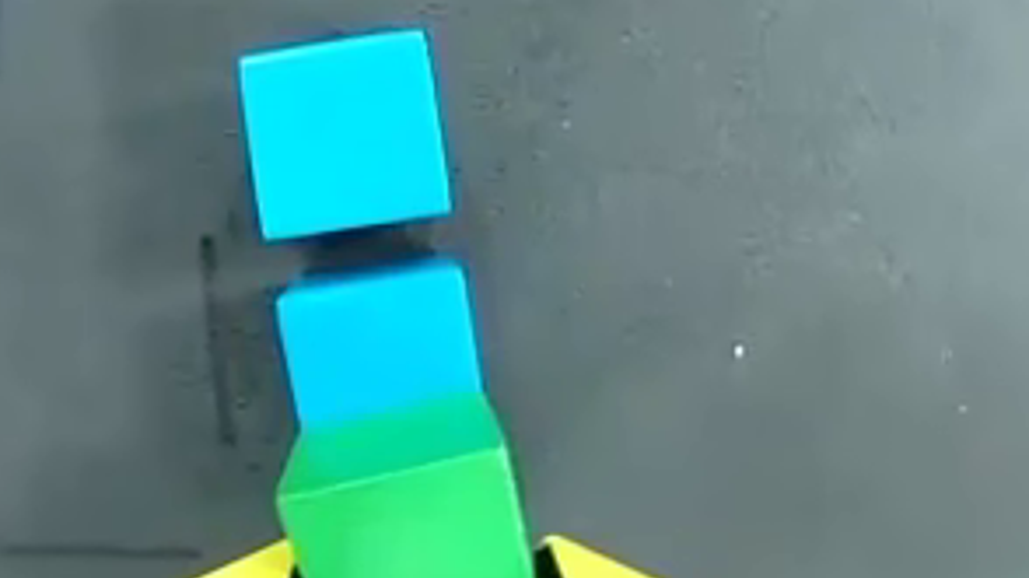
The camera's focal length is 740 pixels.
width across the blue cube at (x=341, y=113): 3.0 centimeters
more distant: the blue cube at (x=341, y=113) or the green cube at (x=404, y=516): The blue cube
